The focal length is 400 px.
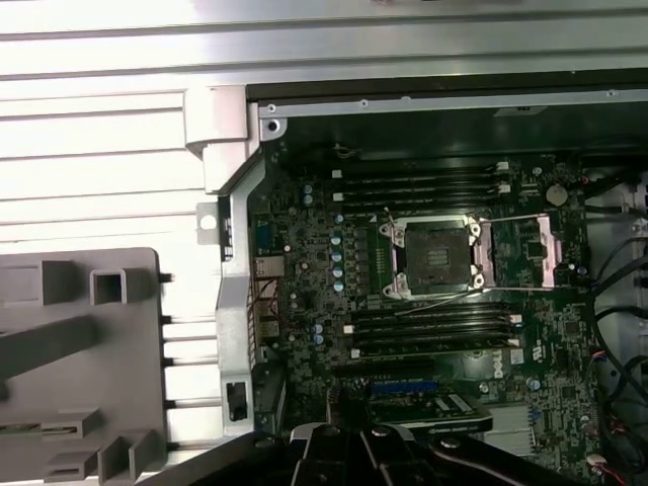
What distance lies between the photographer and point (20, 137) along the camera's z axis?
381mm

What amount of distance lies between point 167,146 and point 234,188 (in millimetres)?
195

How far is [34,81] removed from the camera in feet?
1.255

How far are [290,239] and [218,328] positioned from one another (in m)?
0.164

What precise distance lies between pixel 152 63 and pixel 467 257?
35.1 centimetres

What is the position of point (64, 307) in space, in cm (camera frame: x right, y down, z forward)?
(-24.1, 5.5, 37.0)

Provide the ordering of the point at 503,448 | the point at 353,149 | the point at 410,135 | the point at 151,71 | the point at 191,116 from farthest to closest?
the point at 151,71, the point at 503,448, the point at 353,149, the point at 410,135, the point at 191,116

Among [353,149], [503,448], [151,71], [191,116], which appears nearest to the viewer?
[191,116]

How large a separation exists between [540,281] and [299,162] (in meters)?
0.246

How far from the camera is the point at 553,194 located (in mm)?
366

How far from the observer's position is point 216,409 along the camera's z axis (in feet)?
1.239

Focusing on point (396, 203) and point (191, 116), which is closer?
point (191, 116)

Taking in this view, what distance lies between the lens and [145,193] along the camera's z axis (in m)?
0.382

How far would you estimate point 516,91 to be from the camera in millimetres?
220

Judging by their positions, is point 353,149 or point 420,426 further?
point 353,149

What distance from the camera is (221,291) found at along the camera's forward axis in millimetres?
219

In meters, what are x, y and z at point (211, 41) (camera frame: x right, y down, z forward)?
(-0.108, -0.201, 0.385)

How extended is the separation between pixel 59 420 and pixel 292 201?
28.3 cm

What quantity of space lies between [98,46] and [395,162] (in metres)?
0.307

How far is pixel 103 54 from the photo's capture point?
0.383m

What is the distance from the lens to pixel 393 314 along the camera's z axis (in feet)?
1.190

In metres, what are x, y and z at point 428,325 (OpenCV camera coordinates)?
(0.096, 0.070, 0.363)

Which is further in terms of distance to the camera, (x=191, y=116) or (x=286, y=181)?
(x=286, y=181)
